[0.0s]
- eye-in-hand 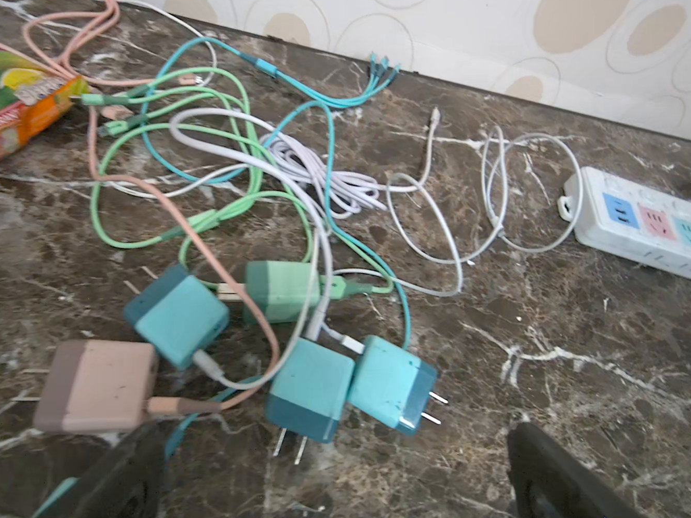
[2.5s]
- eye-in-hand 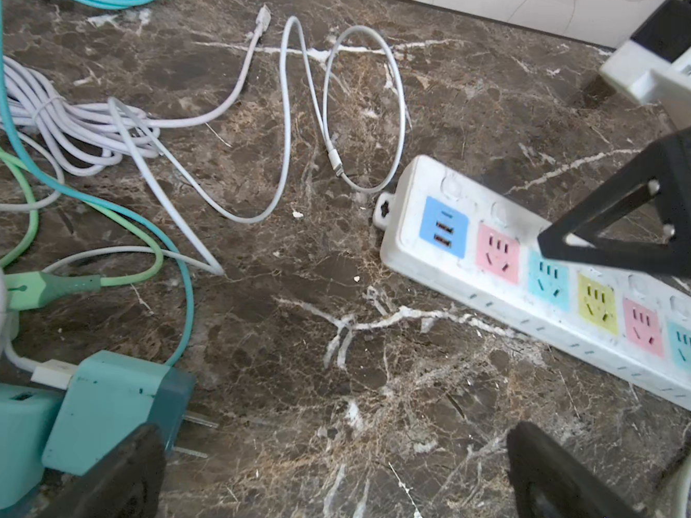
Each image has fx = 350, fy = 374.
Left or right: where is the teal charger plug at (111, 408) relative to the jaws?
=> left
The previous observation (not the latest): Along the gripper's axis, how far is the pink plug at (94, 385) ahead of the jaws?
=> ~6.7 cm
